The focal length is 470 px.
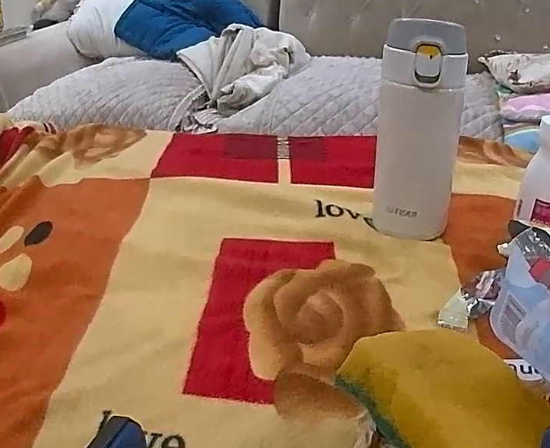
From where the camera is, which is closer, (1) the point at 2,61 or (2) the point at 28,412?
(2) the point at 28,412

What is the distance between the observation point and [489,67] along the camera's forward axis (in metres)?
1.32

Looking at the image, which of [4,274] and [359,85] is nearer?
[4,274]

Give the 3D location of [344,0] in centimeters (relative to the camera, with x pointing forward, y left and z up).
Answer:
(144.5, -20.4, 75.2)

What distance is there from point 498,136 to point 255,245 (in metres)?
0.80

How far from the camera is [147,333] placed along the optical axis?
0.957 feet

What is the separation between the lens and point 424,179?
34.5 centimetres

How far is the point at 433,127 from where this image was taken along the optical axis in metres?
0.32

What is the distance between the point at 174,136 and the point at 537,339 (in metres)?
0.51

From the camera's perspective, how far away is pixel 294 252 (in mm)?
359

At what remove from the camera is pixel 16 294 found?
32.4 centimetres

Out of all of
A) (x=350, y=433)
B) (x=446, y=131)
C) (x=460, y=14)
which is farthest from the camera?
(x=460, y=14)

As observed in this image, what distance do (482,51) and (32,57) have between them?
1508mm

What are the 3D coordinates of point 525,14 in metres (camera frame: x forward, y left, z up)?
(1.242, -0.749, 0.698)

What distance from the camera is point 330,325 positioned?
0.29m

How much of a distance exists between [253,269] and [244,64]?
1052 millimetres

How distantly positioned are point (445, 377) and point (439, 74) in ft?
0.68

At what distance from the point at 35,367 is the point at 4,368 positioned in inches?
0.99

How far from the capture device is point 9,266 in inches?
13.54

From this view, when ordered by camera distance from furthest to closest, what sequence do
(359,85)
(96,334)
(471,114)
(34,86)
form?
1. (34,86)
2. (359,85)
3. (471,114)
4. (96,334)

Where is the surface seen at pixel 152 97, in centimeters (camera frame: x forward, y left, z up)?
(119.6, 32.7, 33.9)

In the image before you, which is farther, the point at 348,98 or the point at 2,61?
the point at 2,61

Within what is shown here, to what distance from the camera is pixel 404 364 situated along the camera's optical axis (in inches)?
7.16
